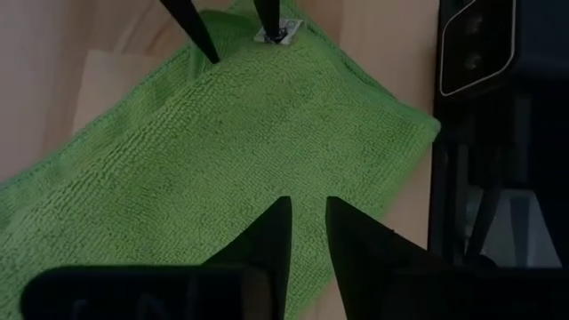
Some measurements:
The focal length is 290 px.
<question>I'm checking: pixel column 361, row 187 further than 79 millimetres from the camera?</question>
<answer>Yes.</answer>
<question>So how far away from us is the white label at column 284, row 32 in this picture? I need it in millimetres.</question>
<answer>169 millimetres.</answer>
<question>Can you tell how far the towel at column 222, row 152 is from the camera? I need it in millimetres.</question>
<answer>164 millimetres.</answer>
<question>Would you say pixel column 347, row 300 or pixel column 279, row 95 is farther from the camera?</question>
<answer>Pixel column 279, row 95.</answer>
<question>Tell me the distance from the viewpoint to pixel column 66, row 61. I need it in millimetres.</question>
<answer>165 millimetres.</answer>
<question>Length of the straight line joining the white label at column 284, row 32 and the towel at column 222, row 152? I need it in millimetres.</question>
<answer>79 millimetres.</answer>
